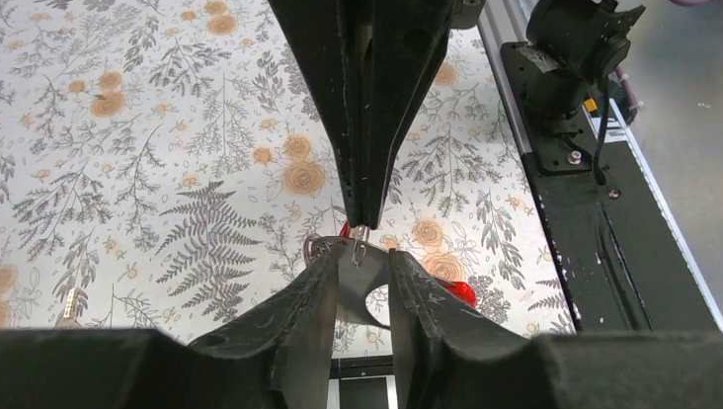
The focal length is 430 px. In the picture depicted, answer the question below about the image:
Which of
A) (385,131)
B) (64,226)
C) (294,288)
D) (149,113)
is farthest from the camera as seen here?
(149,113)

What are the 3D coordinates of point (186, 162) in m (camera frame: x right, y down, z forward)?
(-0.191, -0.046, 0.464)

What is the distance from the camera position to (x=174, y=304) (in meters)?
0.384

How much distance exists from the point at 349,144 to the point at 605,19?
0.329 metres

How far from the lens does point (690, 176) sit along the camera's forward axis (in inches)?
17.43

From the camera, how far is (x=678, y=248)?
0.400m

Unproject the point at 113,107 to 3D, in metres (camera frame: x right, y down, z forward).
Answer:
(-0.296, -0.116, 0.506)

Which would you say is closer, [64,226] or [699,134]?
[64,226]

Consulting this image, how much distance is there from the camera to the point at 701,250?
40.0cm

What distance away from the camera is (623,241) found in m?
0.405

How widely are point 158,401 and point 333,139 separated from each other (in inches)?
4.19

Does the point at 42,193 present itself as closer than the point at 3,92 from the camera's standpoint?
Yes

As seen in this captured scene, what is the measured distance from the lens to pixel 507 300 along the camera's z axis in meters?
0.382

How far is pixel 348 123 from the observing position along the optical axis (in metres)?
0.128

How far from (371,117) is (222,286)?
31.5 centimetres

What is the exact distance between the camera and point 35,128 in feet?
1.610

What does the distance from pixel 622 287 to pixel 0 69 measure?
758 mm

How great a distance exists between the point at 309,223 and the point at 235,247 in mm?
75

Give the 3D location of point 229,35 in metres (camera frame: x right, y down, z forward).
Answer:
(-0.176, -0.226, 0.567)

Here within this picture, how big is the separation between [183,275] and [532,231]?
13.34 inches

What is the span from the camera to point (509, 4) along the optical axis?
1.944 ft

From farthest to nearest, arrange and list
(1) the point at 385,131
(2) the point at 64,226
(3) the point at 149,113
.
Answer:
(3) the point at 149,113
(2) the point at 64,226
(1) the point at 385,131

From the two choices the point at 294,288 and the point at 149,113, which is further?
the point at 149,113
